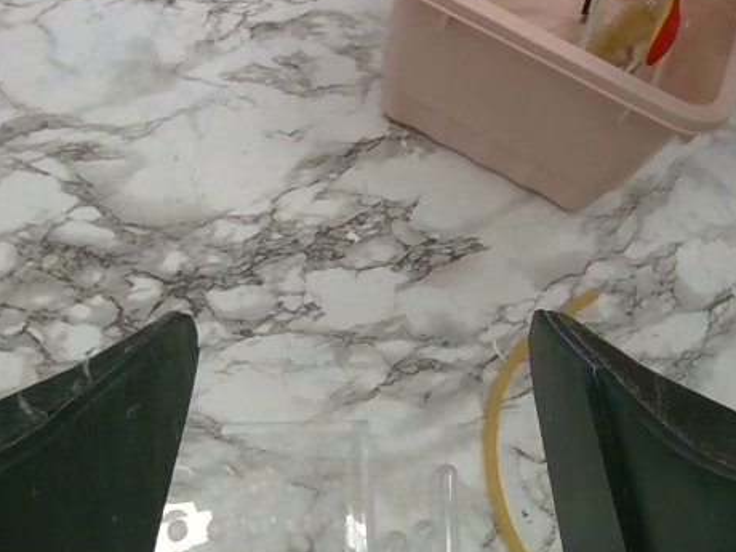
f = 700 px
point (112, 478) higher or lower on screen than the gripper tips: lower
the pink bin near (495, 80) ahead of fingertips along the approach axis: 10 inches
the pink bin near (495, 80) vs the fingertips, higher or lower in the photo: higher
